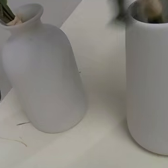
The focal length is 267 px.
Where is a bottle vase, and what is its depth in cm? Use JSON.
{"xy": [42, 77], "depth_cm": 26.5}
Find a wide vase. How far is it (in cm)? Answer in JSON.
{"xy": [164, 77], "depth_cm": 20.2}
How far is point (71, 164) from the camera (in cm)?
28.3
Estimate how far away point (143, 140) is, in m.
0.252
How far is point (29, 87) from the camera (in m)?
0.275
